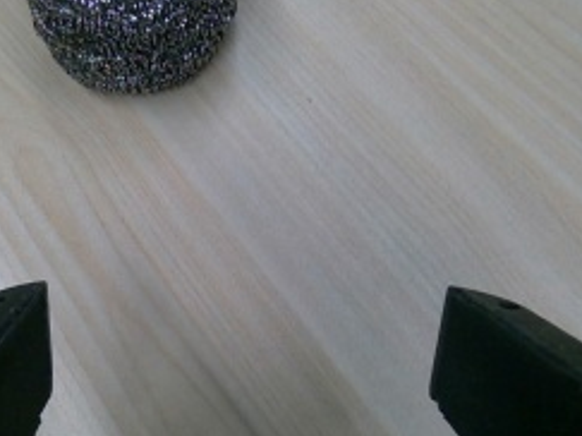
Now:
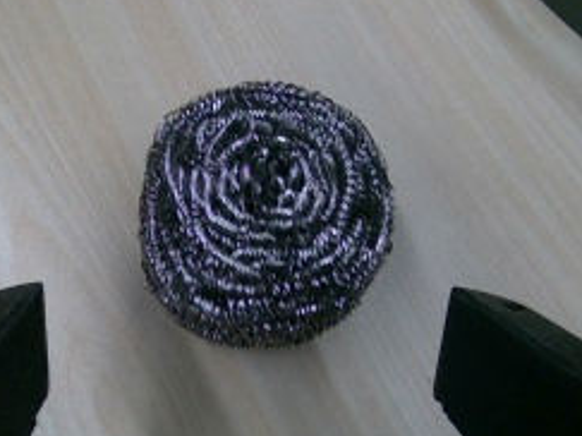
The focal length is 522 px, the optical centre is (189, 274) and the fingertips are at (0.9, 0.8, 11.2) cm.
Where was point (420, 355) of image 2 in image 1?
[297, 81]
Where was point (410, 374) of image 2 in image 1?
[290, 96]
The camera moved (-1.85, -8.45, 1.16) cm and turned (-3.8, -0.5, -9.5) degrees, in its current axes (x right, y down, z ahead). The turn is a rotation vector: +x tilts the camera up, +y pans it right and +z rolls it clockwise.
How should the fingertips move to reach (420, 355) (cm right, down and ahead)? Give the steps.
Match in image 1: (297, 81)
Lens distortion: small
With the camera's turn undone = (297, 81) rotated by (3.8, 0.5, 9.5) degrees = (339, 62)
Disparity in y = 62 - 355 = -293 px
Pixels from centre = 62 - 274 = -212 px
Depth = (focal length × move down - pixels from centre × move ahead) / disparity = (522 × (-8.45) - (-212) × 1.16) / (-293) = (-4410.9 - (-245.92)) / (-293) = -4164.98 / (-293) = 14.2 cm
Right of the camera = (x - centre x) × depth / focal length = (420 - 189) × 14.2 / 522 = 6.3 cm
Down from the camera = (y - centre y) × depth / focal length = (355 - 274) × 14.2 / 522 = 2.2 cm
From the fingertips = (right, down, depth) - fingertips = (6.3, 2.2, 14.2) - (0.9, 0.8, 11.2) = (5.4, 1.4, 3.0) cm
Between the fingers? no
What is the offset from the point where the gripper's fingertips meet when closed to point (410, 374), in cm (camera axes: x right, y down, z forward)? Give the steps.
Match in image 1: (290, 96)
Lens distortion: small
With the camera's turn undone = (290, 96) rotated by (3.8, 0.5, 9.5) degrees = (329, 76)
Disparity in y = 76 - 374 = -298 px
Pixels from centre = 76 - 274 = -198 px
Depth = (focal length × move down - pixels from centre × move ahead) / disparity = (522 × (-8.45) - (-198) × 1.16) / (-298) = (-4410.9 - (-229.68)) / (-298) = -4181.22 / (-298) = 14.0 cm
Right of the camera = (x - centre x) × depth / focal length = (410 - 189) × 14.0 / 522 = 5.9 cm
Down from the camera = (y - centre y) × depth / focal length = (374 - 274) × 14.0 / 522 = 2.7 cm
From the fingertips = (right, down, depth) - fingertips = (5.9, 2.7, 14.0) - (0.9, 0.8, 11.2) = (5.0, 1.9, 2.8) cm
Between the fingers? no
